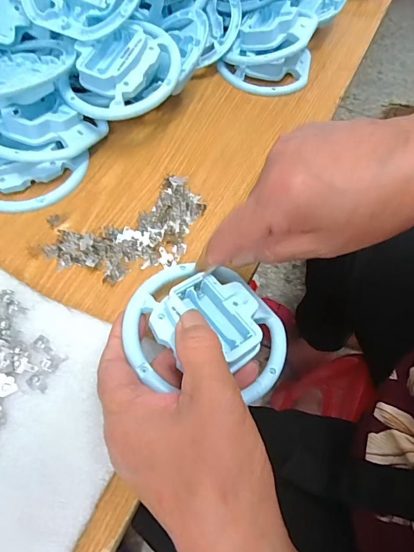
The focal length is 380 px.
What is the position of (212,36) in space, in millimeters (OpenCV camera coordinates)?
(7, -248, 402)

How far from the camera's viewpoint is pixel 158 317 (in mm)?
239

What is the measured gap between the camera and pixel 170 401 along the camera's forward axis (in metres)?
0.19

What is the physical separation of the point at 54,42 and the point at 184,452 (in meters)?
0.36

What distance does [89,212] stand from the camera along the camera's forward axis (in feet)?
1.05

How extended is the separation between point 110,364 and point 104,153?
0.707ft

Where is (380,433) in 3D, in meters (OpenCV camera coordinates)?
(0.142, 0.129, 0.306)

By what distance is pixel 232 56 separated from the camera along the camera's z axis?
39.8 centimetres

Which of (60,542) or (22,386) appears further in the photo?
(22,386)

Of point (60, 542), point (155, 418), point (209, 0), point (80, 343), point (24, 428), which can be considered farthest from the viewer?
point (209, 0)

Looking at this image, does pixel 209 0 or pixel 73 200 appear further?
pixel 209 0

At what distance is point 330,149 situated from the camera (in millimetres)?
198

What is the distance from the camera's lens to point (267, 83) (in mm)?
402

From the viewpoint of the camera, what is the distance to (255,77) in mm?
408

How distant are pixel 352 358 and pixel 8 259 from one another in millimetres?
529

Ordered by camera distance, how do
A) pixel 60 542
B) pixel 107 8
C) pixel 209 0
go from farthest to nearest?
pixel 209 0 > pixel 107 8 > pixel 60 542

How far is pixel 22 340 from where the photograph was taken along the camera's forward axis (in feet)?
0.84

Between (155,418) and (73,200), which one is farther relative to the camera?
(73,200)

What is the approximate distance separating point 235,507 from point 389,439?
197 millimetres

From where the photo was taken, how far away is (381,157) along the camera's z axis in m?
0.19

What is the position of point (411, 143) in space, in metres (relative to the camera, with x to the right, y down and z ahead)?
(0.104, -0.067, 0.193)

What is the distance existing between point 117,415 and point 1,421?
9.5cm

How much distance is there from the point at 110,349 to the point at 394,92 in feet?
5.95
